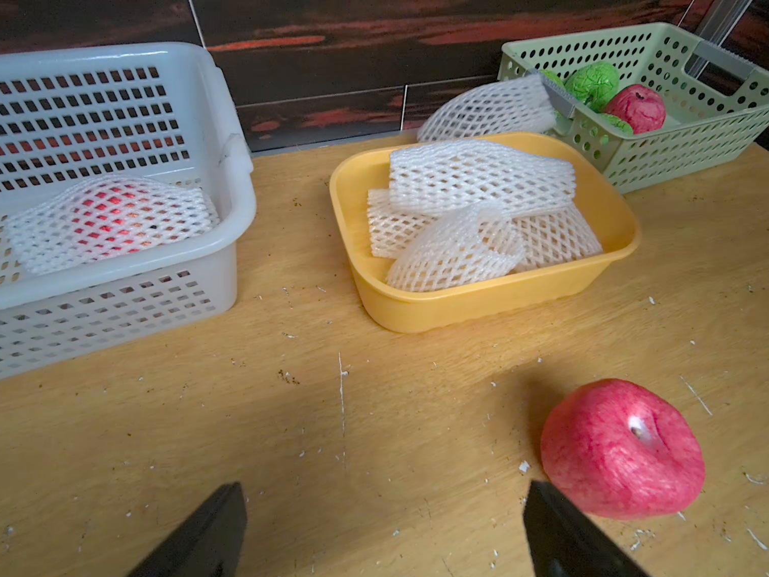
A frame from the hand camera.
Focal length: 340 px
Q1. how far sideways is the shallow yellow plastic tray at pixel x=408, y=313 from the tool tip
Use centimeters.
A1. Right by 2.2 cm

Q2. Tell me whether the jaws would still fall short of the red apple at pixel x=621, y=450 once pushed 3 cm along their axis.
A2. Yes

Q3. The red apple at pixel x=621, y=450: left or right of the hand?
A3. Right

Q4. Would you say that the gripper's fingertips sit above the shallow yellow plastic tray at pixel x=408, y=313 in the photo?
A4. No

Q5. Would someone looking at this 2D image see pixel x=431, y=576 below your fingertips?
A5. Yes

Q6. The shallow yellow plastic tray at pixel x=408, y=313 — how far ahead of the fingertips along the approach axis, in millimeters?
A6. 155 mm

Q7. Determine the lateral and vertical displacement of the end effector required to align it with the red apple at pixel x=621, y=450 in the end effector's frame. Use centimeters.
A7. Right by 12.6 cm, down by 5.4 cm

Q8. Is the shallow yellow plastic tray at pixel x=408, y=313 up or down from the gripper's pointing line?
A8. Down

